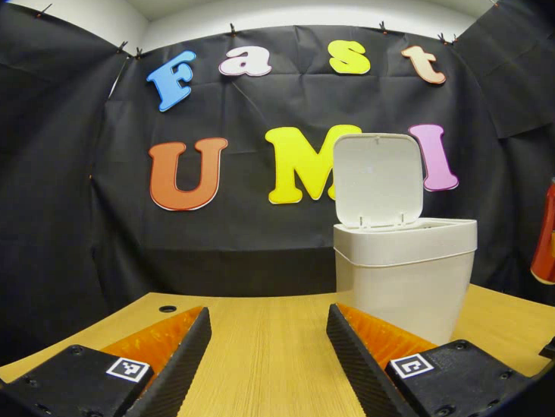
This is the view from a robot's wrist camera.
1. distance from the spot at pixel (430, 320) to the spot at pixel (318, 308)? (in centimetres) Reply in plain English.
The Euclidean distance from the spot at pixel (430, 320) to the spot at pixel (318, 308) measures 37.4cm.
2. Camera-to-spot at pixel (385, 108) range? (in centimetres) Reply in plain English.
In camera coordinates, the spot at pixel (385, 108) has a depth of 81.7cm.
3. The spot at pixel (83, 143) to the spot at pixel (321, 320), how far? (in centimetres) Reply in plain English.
Taking depth into account, the spot at pixel (83, 143) and the spot at pixel (321, 320) are 98.3cm apart.
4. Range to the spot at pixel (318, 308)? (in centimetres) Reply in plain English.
The range from the camera to the spot at pixel (318, 308) is 58.5cm.
